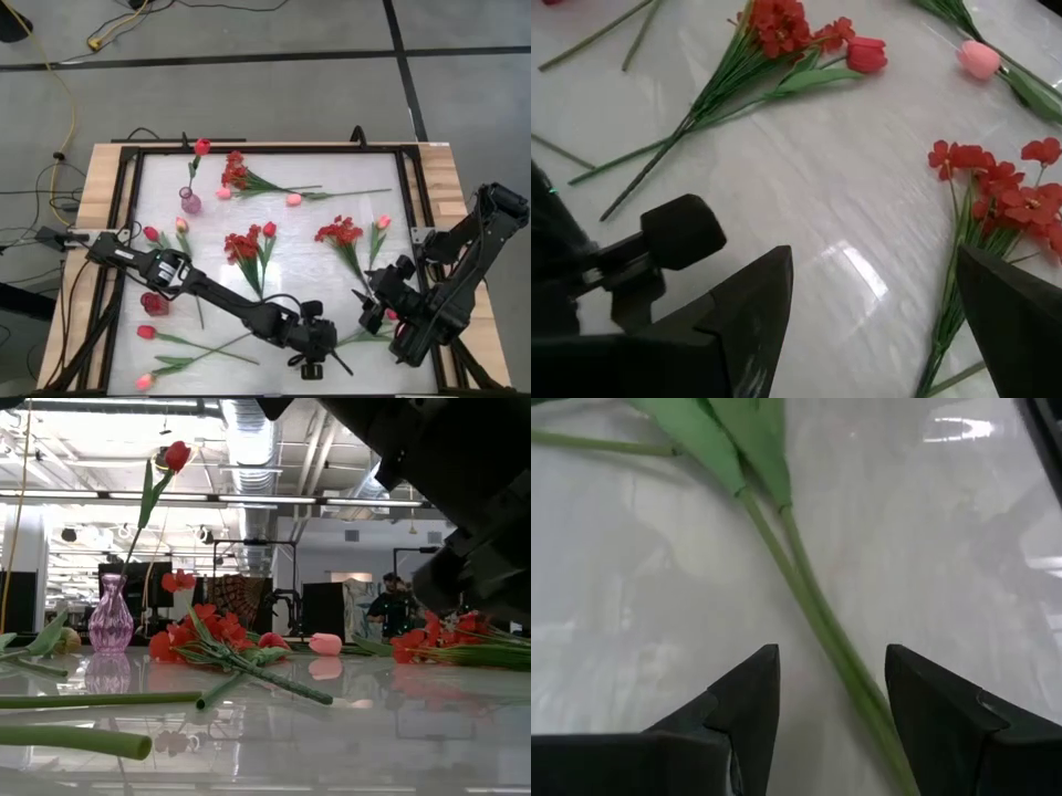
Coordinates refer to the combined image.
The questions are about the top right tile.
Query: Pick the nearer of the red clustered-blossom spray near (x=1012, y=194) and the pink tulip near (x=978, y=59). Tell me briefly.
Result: The red clustered-blossom spray, I think.
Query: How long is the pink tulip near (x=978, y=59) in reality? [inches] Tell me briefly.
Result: Best guess, 1.9 inches.
